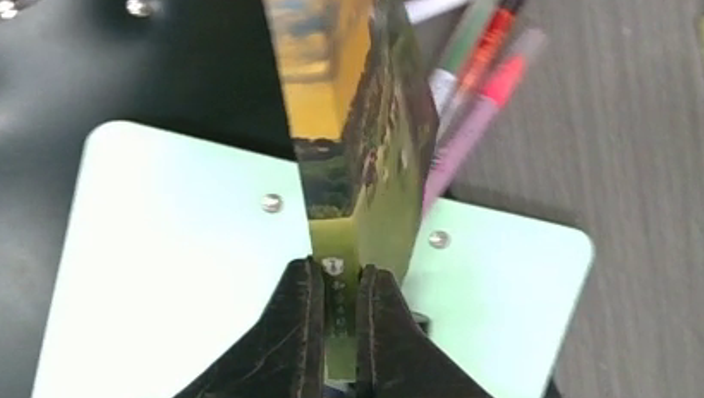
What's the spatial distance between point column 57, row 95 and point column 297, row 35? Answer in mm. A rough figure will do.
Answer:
Around 185 mm, point to point.
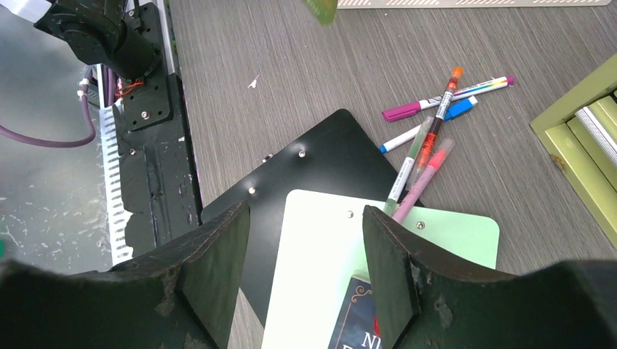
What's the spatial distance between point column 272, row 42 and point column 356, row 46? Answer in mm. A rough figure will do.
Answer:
Around 114 mm, point to point.
